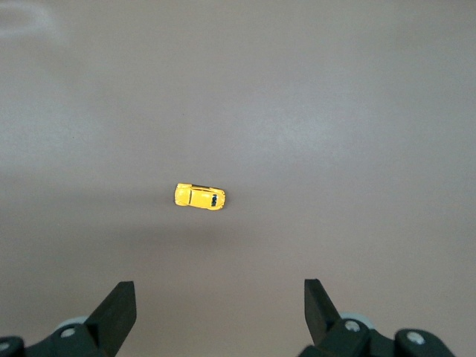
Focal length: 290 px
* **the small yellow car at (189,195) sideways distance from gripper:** left 0.087 metres
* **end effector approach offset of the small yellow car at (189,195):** 0.420 metres
